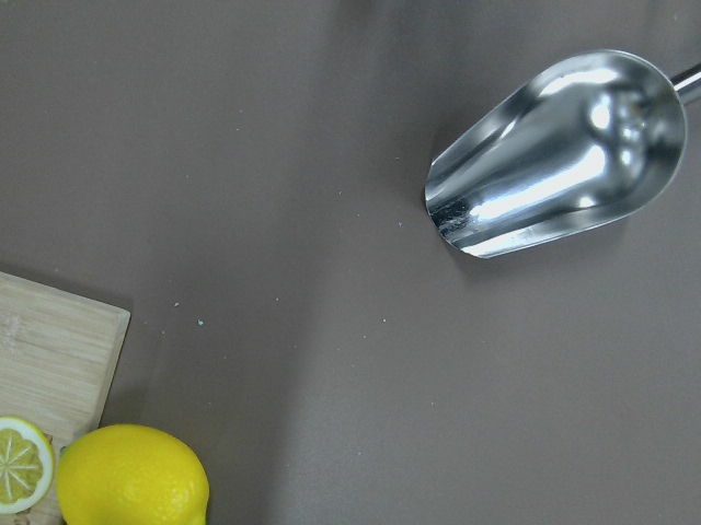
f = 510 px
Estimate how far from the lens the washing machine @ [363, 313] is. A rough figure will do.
I can't see the washing machine here.

how about point [59, 177], is it farther than 0.6m from the camera
Reply YES or NO.
NO

Please report the distance between the lens and the metal scoop @ [559, 152]. A rough figure will do.
0.30m

If I'm looking through this camera, how far away is point [175, 458]? A rough figure will do.
0.29m

